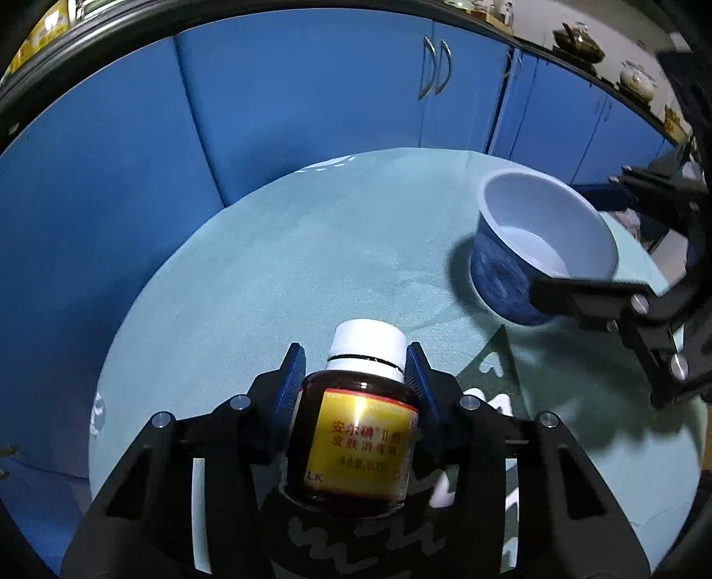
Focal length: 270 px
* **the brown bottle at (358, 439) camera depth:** 3 in.
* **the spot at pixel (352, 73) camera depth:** 9 in.
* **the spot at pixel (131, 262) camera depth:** 6 in.
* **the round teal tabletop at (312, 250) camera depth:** 7 in.
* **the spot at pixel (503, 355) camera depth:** 5 in.
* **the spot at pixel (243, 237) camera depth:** 7 in.
